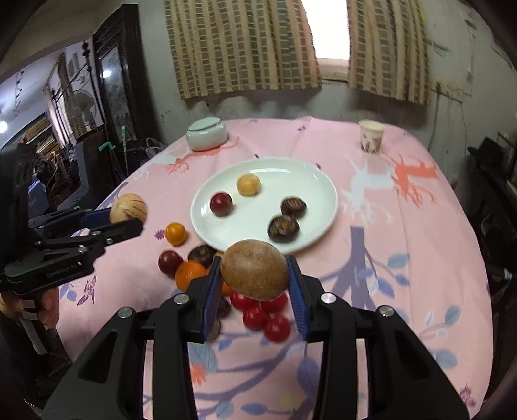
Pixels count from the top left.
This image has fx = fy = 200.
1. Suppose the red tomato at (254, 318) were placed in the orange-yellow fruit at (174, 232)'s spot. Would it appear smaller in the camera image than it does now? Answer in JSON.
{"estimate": "yes"}
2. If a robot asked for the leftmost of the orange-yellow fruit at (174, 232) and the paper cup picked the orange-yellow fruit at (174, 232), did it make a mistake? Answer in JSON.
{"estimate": "no"}
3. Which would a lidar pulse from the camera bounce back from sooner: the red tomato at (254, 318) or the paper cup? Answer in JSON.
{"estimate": "the red tomato"}
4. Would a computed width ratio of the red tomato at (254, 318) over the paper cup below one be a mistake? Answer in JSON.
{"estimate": "no"}
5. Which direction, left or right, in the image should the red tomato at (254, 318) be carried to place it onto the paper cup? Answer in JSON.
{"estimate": "right"}
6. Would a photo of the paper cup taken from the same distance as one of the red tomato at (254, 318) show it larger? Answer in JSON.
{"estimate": "yes"}
